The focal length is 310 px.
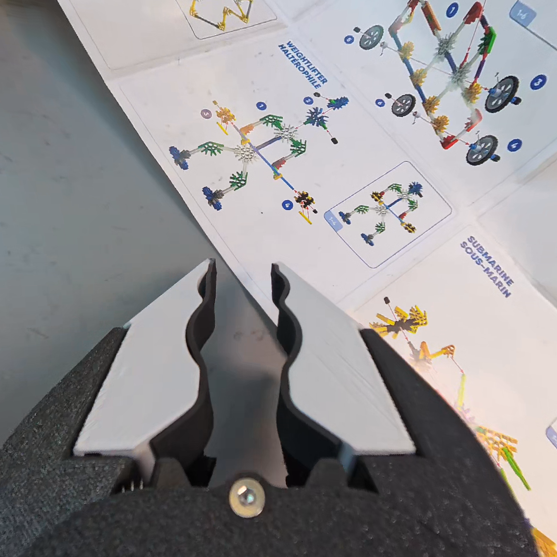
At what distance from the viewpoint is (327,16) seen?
0.241 meters

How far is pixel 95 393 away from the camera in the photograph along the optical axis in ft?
0.224

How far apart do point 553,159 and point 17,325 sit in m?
0.310

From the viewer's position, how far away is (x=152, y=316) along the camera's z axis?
0.095 metres

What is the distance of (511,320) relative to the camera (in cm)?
18.5

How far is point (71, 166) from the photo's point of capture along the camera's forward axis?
0.169 metres

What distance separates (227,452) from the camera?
13.6cm

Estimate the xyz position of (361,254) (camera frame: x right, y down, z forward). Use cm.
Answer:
(4.5, -1.2, 18.4)

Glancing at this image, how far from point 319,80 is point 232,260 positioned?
14.0 centimetres

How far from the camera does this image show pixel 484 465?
2.47 inches

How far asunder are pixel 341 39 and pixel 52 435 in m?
0.281

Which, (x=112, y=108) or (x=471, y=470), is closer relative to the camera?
(x=471, y=470)

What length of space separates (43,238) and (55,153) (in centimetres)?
5.3

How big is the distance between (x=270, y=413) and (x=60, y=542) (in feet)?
0.366

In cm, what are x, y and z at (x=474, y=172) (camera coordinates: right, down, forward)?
(12.2, -6.5, 21.7)

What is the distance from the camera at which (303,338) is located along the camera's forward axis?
92mm

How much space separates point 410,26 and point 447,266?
18.2 cm

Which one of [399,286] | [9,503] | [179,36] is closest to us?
[9,503]

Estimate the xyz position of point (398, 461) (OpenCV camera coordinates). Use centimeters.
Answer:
(2.3, 3.6, 6.2)

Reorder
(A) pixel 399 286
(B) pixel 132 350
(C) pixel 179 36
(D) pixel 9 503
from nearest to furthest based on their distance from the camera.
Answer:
1. (D) pixel 9 503
2. (B) pixel 132 350
3. (A) pixel 399 286
4. (C) pixel 179 36

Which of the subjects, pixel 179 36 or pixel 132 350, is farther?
pixel 179 36

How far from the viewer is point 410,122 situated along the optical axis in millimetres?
222
